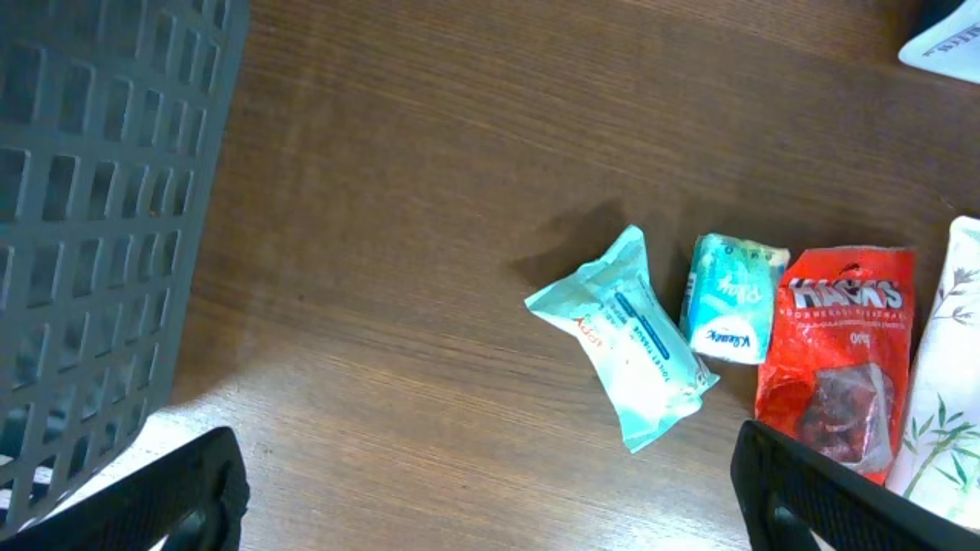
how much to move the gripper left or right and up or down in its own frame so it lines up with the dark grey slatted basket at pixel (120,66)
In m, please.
It's 0.160 meters to the left and 0.060 meters up.
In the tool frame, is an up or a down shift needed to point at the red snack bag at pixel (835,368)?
To aim directly at the red snack bag at pixel (835,368), the end effector must shift, in its own frame, down.
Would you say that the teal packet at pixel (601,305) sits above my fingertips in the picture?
Yes.
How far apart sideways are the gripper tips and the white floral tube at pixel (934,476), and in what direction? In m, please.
My estimate is 0.276 meters to the right.
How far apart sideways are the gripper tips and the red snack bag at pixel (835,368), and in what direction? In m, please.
My estimate is 0.212 meters to the right.
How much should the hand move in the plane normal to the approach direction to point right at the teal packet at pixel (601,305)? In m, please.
Aligning the claw with the teal packet at pixel (601,305) in the end effector's frame takes 0.066 meters to the right and 0.076 meters down.
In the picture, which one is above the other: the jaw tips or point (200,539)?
In the picture, the jaw tips are above point (200,539).
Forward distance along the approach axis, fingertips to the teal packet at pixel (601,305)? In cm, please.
About 19.2 centimeters along the axis.
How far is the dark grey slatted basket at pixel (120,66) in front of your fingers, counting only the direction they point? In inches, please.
About 6.3 inches.
